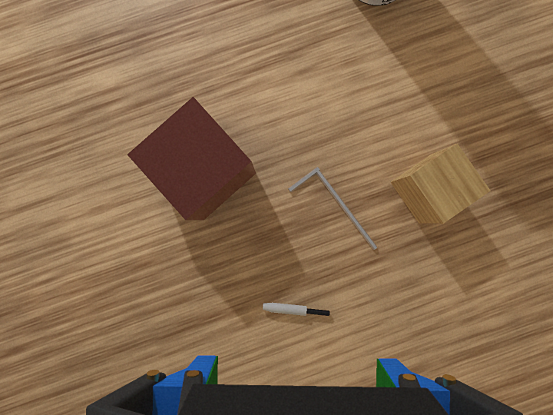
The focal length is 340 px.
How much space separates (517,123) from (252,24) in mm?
224

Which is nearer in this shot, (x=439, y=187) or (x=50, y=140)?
(x=439, y=187)

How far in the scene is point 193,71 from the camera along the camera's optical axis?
269 millimetres

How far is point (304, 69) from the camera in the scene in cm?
27.0

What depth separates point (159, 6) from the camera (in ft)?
0.888

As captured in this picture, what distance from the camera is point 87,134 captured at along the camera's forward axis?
0.266 meters

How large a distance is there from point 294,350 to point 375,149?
0.168 m

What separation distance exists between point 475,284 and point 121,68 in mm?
324

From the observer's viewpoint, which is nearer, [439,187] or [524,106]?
[439,187]

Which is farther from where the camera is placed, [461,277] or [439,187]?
[461,277]

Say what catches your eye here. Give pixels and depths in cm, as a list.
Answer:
- block (440, 186): 22.8 cm
- cube (193, 162): 21.1 cm
- plug (293, 309): 25.5 cm
- hex key (338, 200): 26.2 cm

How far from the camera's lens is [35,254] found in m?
0.263

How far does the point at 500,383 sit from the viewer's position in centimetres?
26.1

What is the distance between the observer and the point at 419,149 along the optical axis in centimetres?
26.8

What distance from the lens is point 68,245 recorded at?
0.263 metres

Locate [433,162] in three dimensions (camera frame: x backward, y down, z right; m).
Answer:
(-0.228, -0.030, 0.105)

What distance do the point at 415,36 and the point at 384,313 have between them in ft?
0.723

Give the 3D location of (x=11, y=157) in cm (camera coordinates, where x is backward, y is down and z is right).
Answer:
(-26.5, -3.9, -20.7)
